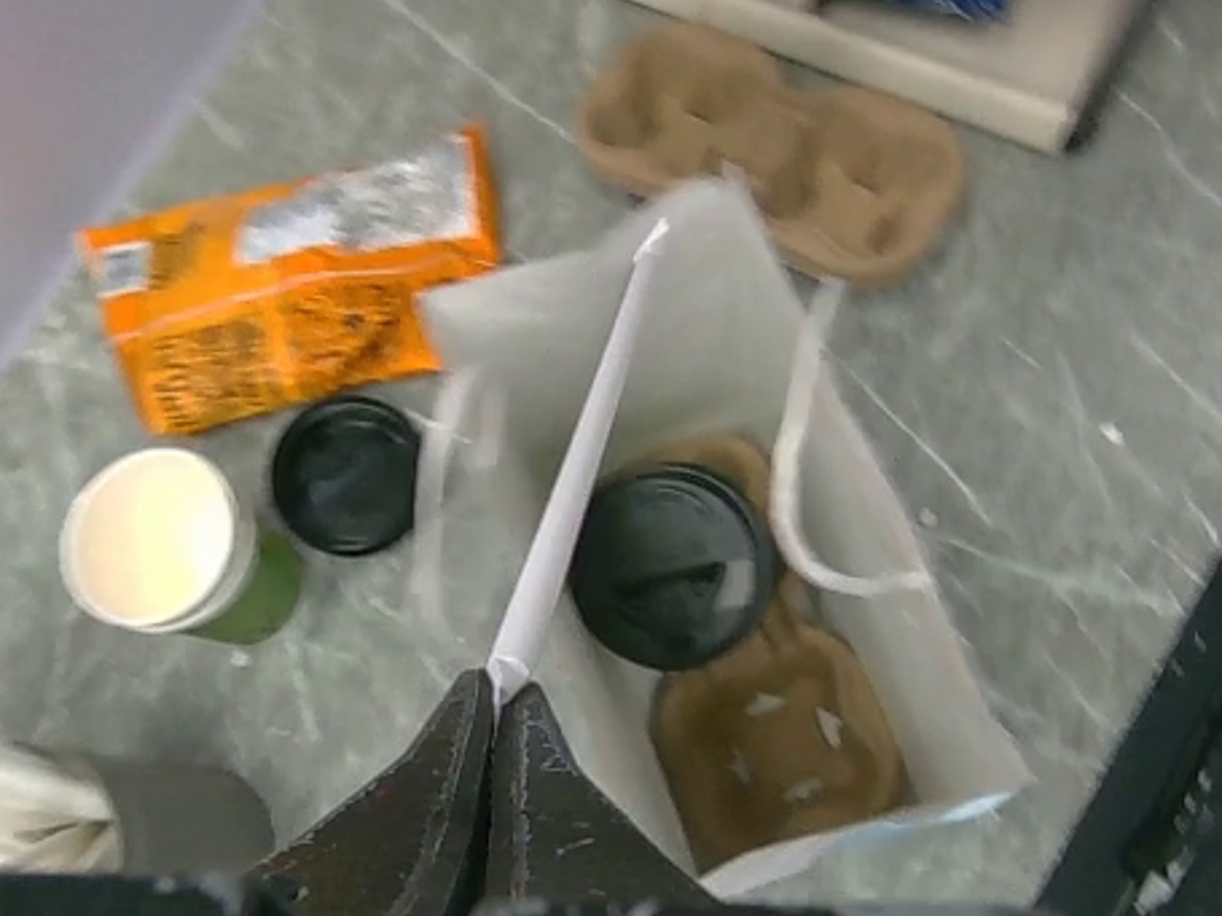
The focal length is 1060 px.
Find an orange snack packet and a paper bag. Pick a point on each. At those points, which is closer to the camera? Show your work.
Orange snack packet: pixel (261, 302), depth ≈ 62.8 cm
Paper bag: pixel (721, 358), depth ≈ 45.2 cm
Compare the depths: 45.2 < 62.8
Answer: paper bag
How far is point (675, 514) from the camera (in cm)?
44.4
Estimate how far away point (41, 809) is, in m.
0.479
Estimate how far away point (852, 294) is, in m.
0.607
